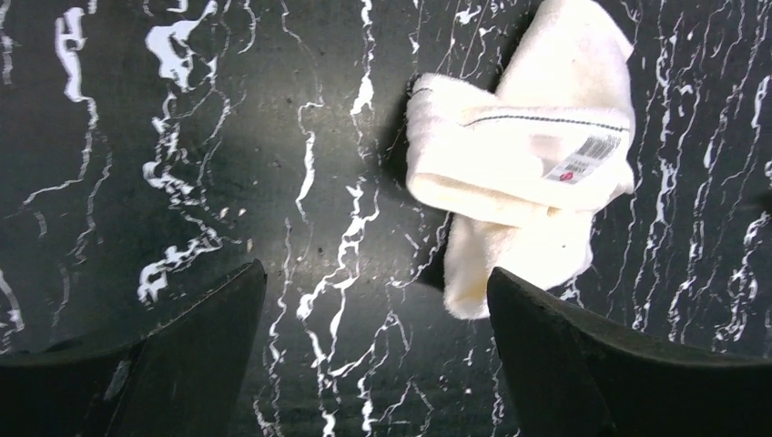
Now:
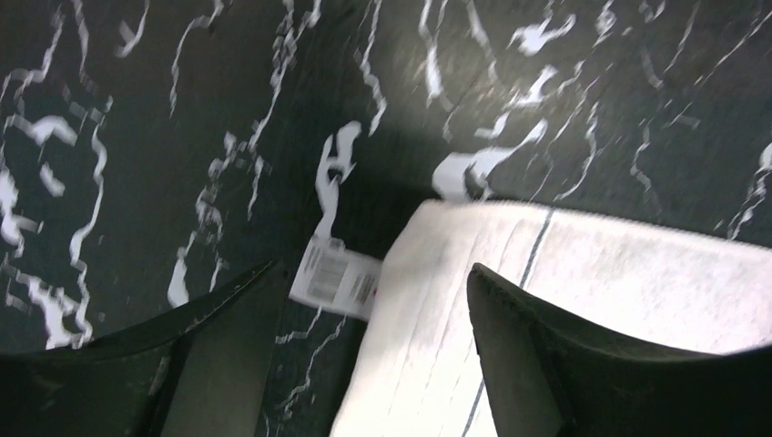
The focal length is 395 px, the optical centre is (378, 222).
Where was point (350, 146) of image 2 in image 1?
[78, 24]
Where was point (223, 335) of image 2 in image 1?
on the gripper
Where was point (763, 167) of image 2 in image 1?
[365, 22]
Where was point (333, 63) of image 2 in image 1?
out of view
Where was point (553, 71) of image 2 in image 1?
out of view
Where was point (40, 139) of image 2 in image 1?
out of view
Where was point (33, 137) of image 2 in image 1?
out of view
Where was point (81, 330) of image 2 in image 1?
out of view
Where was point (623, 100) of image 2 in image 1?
out of view
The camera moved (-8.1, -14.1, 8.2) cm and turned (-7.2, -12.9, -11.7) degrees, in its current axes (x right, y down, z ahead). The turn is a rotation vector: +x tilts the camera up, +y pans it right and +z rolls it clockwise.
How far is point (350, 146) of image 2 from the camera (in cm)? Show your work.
Same point in image 1: (78, 24)
Lens distortion: small
Without the rotation = (78, 24) rotated by (7.2, 12.9, 11.7) degrees = (229, -60)
Disparity in y = -60 - 146 = -206 px
Pixels from centre = -60 - 222 = -282 px
Depth = (focal length · move down - pixels from centre · move ahead) / disparity = (395 · (-14.1) - (-282) · 8.2) / (-206) = (-5569.5 - (-2312.4)) / (-206) = -3257.1 / (-206) = 15.8 cm
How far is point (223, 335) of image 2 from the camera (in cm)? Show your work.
Same point in image 1: it moves with the camera, so can't triangulate
Estimated depth ≈ 9.7 cm
